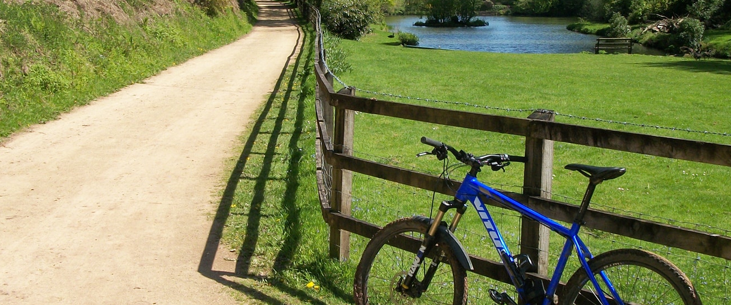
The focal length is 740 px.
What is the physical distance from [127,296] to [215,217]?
2202 millimetres

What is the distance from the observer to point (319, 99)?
28.3 ft

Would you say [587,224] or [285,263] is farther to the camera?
[285,263]

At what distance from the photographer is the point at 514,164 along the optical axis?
12214mm

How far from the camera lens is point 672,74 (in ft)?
92.0

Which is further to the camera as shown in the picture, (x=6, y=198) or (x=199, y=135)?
(x=199, y=135)

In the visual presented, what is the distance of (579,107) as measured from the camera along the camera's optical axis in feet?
61.8

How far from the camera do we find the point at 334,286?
5629 mm

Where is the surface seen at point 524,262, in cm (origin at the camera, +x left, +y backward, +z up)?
(-89, -414, -61)

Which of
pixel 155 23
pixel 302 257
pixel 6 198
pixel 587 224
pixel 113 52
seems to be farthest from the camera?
pixel 155 23

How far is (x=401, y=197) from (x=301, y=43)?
22.9 metres

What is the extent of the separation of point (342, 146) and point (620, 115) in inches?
534

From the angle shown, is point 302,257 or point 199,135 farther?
point 199,135

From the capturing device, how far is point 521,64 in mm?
31592

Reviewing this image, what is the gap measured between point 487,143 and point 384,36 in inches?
1402

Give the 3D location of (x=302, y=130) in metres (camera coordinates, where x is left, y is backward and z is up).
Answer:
(1.04, -12.26, 0.37)

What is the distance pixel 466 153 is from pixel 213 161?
6.30 m

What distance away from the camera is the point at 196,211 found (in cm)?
770

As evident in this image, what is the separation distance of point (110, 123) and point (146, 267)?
6.92 metres

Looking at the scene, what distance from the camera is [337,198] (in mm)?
5901

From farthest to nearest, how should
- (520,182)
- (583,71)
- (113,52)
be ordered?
(583,71) > (113,52) > (520,182)

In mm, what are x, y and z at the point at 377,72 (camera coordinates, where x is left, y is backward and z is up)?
(-402, -25334, 2748)

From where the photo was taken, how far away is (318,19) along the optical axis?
3304 cm
